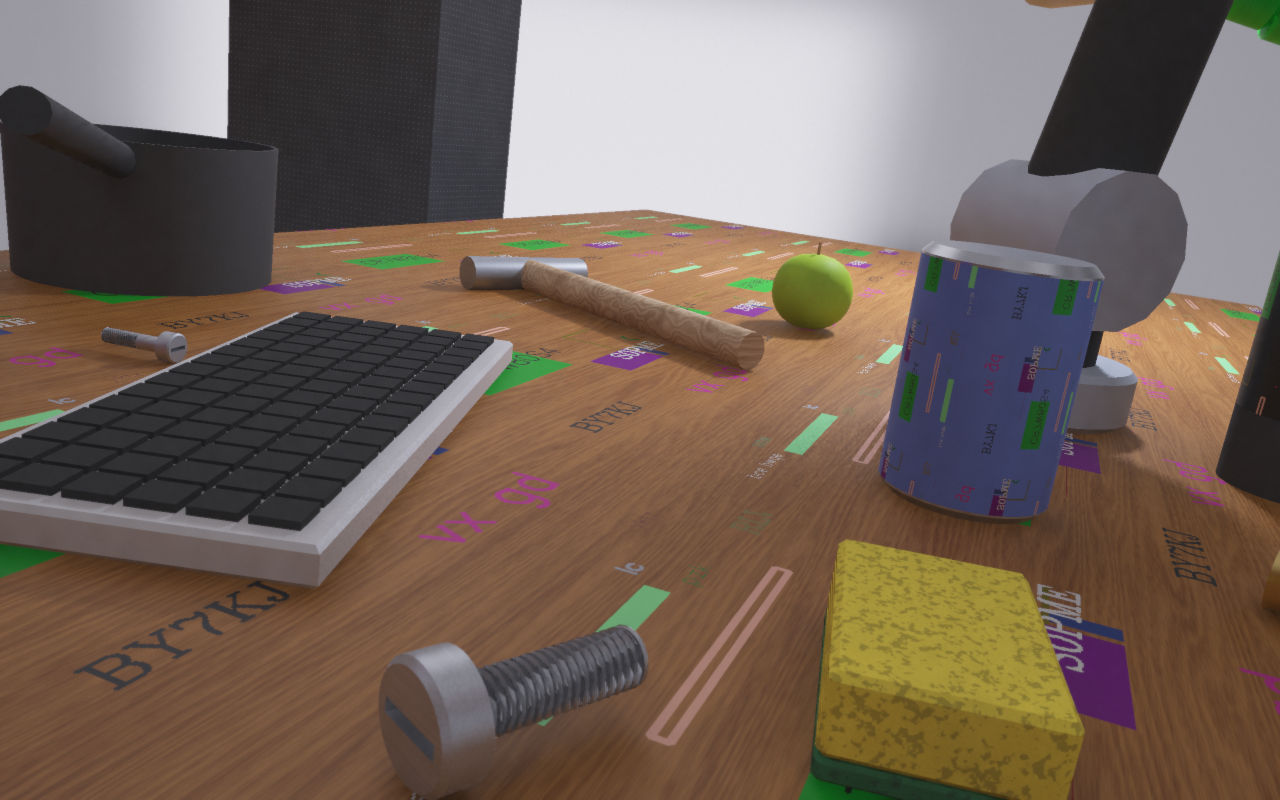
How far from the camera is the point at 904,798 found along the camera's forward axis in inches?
8.97

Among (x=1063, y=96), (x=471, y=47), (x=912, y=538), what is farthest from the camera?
(x=471, y=47)

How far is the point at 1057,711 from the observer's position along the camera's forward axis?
0.220 m

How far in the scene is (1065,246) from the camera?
555mm

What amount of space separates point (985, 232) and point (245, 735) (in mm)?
522

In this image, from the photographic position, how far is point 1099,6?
0.583 metres

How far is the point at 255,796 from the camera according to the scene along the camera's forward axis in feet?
0.669

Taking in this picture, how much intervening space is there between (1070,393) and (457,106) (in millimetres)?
1567

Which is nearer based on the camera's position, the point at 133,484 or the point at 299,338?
the point at 133,484

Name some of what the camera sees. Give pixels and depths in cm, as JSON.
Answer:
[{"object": "can", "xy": [988, 379], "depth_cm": 39.9}, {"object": "bolt", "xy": [517, 692], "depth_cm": 21.8}]

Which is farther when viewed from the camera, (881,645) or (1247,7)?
(1247,7)

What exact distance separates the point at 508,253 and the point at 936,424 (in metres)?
0.690

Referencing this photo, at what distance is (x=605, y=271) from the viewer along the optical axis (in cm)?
99.3

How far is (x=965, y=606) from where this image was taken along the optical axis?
0.268 meters

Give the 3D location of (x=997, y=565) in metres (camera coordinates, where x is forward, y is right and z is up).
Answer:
(0.374, 0.135, -0.062)

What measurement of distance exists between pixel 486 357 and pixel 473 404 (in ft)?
0.174

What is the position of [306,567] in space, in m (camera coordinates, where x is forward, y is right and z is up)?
(0.287, -0.097, -0.049)

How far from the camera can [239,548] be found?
11.31 inches
